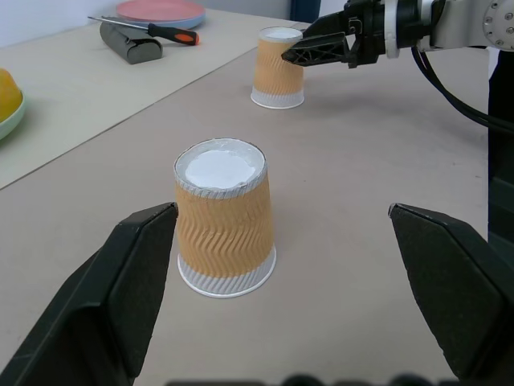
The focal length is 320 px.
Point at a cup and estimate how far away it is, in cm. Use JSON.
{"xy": [279, 78], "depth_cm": 38.4}
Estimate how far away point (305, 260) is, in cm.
23.1
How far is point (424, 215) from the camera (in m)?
0.086
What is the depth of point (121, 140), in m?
0.345
